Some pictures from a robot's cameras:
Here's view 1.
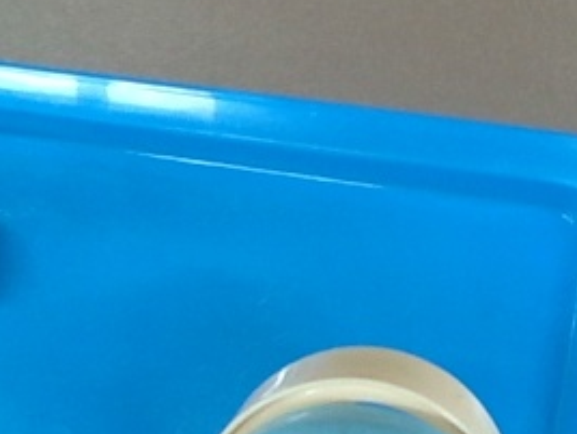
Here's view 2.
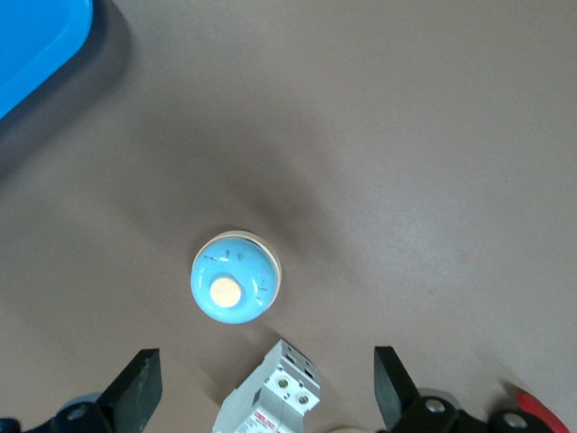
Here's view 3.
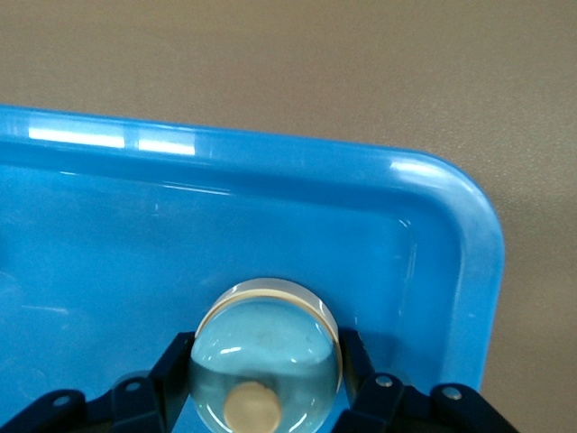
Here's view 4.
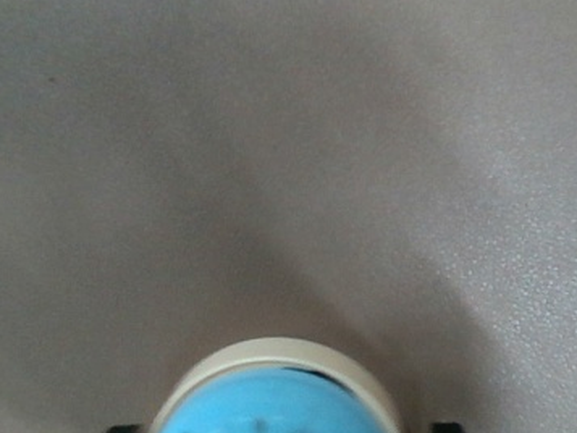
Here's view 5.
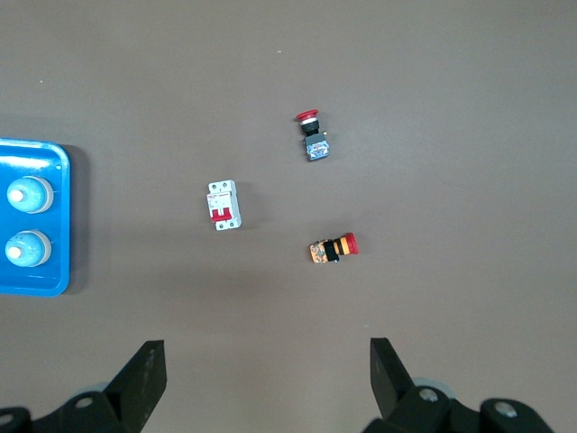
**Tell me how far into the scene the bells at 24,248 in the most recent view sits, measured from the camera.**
Approximately 57.7 cm

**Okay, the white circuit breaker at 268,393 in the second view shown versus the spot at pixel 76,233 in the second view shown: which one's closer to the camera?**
The white circuit breaker at 268,393 in the second view shown

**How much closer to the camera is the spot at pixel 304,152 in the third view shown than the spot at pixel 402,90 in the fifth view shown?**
45.7 cm

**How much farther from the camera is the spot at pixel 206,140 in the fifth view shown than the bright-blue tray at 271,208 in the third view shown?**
43.9 cm

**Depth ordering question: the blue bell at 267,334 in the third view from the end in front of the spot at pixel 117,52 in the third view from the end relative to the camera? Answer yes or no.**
Yes

